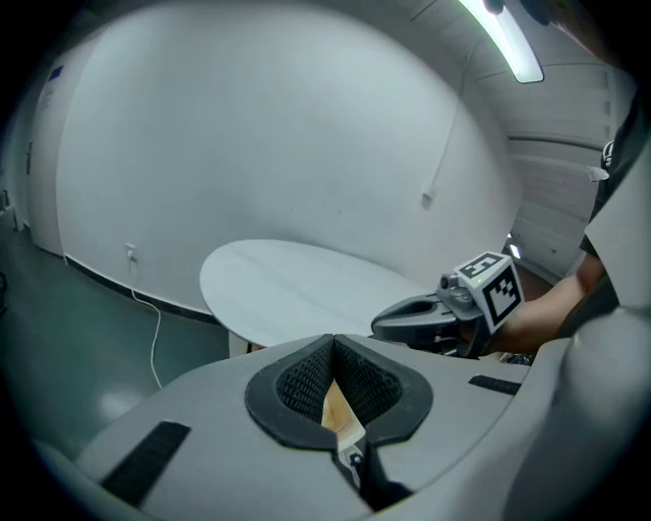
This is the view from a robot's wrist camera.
Question: How much distance lies between the point at column 316, row 211 and the point at column 309, row 146, point to point?
A) 116 cm
B) 33 cm
C) 62 cm
D) 218 cm
Answer: B

Question: What's the z-distance of the point at column 316, row 211 from the camera?
A) 133 cm
B) 78 cm
Answer: B

Question: How far from the camera would you say the point at column 186, row 274 is?
A) 35 cm
B) 74 cm
Answer: B

Question: Is the point at column 251, row 339 further back in the scene than the point at column 342, row 160?
A) Yes
B) No
Answer: B

Question: How far away does the point at column 206, row 180 sit from the point where this was shot?
A) 59 cm
B) 16 cm
C) 8 cm
D) 30 cm
Answer: A

Question: For this image, determine the depth of the point at column 309, row 146.
A) 64 cm
B) 126 cm
C) 90 cm
D) 46 cm
Answer: A

